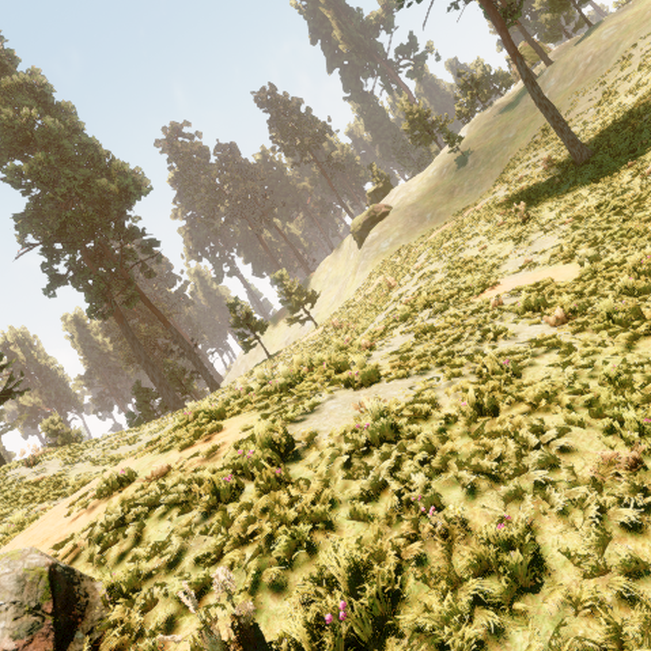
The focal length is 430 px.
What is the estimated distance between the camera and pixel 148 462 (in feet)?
23.7

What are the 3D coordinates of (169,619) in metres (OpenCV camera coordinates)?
(-1.38, 2.59, 4.11)

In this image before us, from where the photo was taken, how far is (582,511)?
399 cm

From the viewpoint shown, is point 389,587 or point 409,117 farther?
point 409,117

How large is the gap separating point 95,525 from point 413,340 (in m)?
6.72

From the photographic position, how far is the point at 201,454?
639cm

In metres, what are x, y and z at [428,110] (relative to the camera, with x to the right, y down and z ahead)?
(14.81, -30.76, 59.57)

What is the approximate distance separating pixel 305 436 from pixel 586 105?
107 ft

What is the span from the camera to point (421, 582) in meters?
3.77

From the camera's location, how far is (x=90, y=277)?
36.8 m

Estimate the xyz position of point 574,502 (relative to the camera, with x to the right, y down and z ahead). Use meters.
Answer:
(2.28, 1.60, 4.08)

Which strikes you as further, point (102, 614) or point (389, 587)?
point (102, 614)

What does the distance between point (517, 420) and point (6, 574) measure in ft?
17.4

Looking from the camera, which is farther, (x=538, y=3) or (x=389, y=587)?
(x=538, y=3)

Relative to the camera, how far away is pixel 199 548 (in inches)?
187

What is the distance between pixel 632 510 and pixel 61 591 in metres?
4.99

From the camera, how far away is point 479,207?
25804 mm

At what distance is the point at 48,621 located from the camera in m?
3.81

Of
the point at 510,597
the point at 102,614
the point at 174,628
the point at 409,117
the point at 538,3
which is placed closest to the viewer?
the point at 510,597

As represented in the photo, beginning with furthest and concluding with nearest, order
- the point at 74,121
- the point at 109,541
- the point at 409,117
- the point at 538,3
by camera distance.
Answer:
the point at 538,3, the point at 409,117, the point at 74,121, the point at 109,541

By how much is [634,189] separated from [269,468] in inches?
603

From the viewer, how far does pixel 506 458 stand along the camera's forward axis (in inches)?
185

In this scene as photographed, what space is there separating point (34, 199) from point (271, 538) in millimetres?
46005
